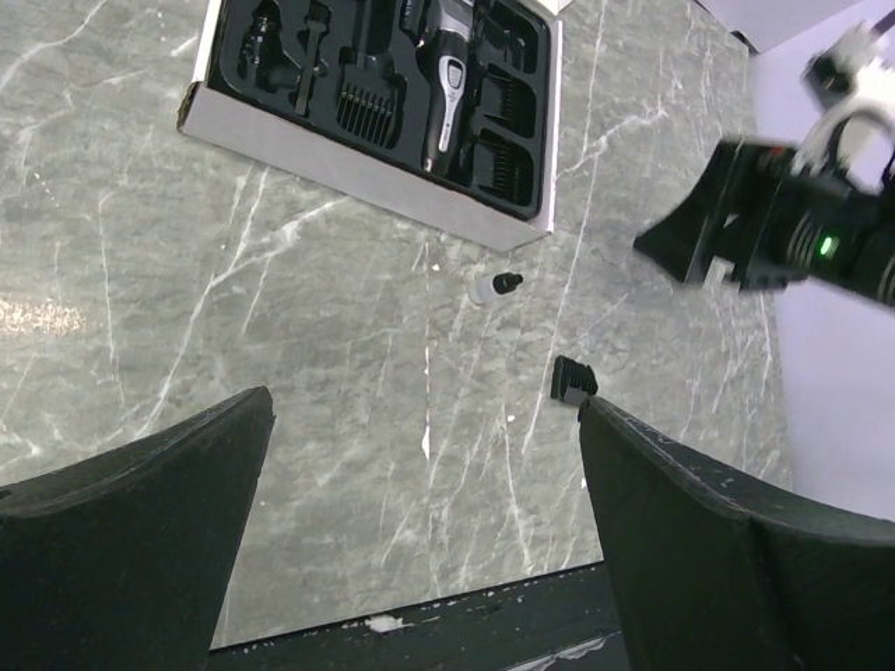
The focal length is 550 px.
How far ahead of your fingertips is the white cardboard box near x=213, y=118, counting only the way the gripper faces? Roughly 22.8 centimetres ahead of the tips.
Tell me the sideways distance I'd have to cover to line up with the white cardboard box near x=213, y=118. About 13.7 centimetres to the left, I think.
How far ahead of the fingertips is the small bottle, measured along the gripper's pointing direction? 23.2 centimetres in the pointing direction.
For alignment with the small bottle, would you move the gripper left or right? The small bottle? right.
